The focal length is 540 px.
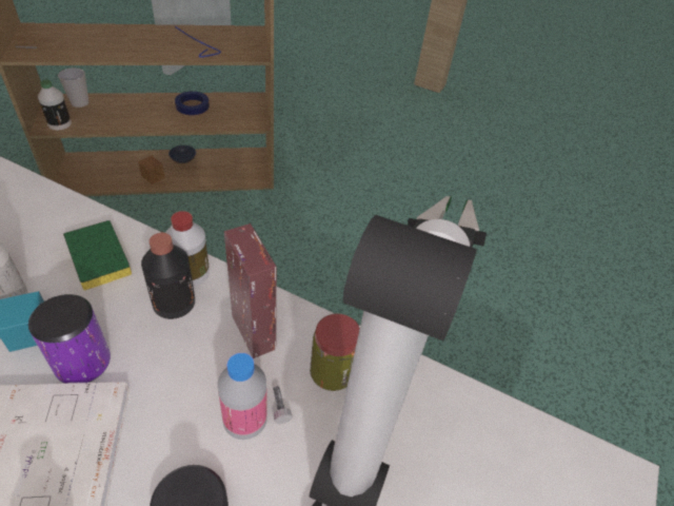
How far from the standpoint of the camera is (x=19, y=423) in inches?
25.75

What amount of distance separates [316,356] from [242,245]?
174mm

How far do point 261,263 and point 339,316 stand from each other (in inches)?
5.18

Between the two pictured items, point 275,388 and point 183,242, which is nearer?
point 275,388

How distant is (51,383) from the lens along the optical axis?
0.718 metres

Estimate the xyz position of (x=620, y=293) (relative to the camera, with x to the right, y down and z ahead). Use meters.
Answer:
(0.931, 0.133, 1.757)

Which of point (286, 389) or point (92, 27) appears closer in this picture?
point (286, 389)

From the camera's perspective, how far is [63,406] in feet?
2.209

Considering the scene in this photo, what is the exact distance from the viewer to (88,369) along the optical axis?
0.702 meters

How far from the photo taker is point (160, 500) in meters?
0.597

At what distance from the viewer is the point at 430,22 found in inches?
92.10

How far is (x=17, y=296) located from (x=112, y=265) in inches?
5.37

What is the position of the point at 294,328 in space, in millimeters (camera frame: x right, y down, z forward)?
(-65, 114, 812)

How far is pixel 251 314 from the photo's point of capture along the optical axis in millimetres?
692

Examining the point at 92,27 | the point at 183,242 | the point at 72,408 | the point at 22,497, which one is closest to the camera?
the point at 22,497

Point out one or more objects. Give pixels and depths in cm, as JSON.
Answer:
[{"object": "block", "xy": [18, 320], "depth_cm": 71.7}, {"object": "jar", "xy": [333, 351], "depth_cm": 67.3}, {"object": "bottle", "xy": [242, 397], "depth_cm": 61.7}]

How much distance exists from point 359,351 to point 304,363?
1.448ft

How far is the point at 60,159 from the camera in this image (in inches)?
75.85
